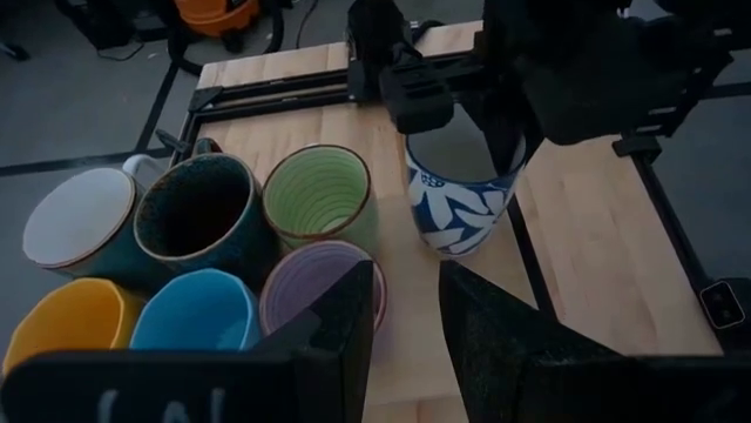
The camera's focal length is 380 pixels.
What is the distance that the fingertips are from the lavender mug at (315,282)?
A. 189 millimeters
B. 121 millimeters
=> A. 189 millimeters
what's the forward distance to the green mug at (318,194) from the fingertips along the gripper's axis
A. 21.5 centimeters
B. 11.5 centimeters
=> A. 21.5 centimeters
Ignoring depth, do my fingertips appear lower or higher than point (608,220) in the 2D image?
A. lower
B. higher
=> A. lower
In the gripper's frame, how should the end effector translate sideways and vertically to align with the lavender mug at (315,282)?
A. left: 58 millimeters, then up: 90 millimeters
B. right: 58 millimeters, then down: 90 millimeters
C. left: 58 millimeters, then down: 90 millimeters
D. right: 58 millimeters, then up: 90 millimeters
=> C. left: 58 millimeters, then down: 90 millimeters
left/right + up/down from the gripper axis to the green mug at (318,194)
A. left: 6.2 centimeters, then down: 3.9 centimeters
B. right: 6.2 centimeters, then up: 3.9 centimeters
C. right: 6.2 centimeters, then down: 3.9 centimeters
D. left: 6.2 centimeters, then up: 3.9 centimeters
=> A. left: 6.2 centimeters, then down: 3.9 centimeters
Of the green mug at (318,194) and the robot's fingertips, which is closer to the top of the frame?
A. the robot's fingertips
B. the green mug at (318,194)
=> B. the green mug at (318,194)
